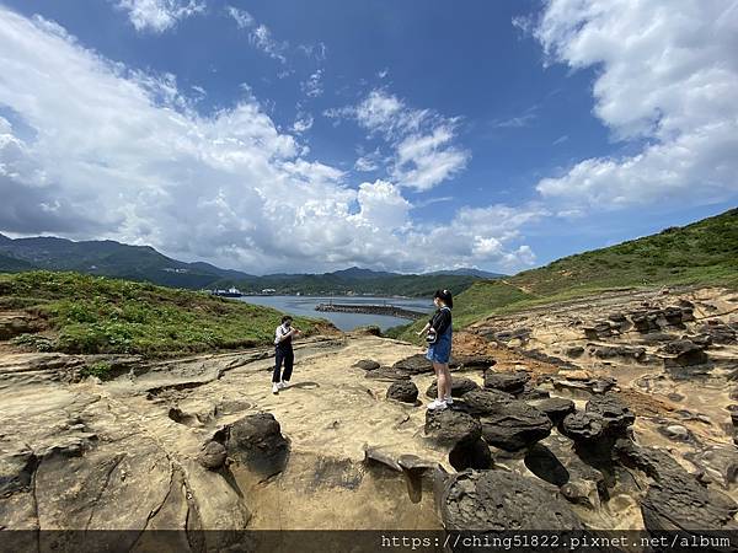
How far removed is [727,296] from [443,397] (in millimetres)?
17445

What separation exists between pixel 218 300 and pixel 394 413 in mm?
18572

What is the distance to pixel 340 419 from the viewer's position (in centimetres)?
795

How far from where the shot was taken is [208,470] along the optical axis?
590 cm

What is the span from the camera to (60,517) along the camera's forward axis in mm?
4781

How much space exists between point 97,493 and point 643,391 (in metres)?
14.6

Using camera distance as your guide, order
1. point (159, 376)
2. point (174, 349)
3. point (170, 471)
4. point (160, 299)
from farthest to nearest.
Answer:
point (160, 299)
point (174, 349)
point (159, 376)
point (170, 471)

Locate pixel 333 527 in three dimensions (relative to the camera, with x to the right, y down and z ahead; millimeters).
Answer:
(-509, 3649, 5371)

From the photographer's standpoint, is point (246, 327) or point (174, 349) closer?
point (174, 349)

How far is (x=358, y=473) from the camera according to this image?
6.12m

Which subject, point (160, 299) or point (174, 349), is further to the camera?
point (160, 299)

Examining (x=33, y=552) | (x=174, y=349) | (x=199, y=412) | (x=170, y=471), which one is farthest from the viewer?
(x=174, y=349)

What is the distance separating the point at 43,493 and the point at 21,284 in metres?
14.5

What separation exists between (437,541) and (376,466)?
143cm

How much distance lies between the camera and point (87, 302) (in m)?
15.5

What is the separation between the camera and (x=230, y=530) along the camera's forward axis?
5141mm

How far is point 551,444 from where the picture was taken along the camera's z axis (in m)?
7.37

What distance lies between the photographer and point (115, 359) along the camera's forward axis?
11281 mm

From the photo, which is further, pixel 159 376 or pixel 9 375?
pixel 159 376

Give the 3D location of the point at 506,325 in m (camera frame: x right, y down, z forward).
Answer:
(8.24, 2.92, 22.25)

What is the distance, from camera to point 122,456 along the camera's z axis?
5.88 m

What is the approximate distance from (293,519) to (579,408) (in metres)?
7.56

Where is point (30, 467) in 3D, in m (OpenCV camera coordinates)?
(-4.84, 2.73, 5.29)
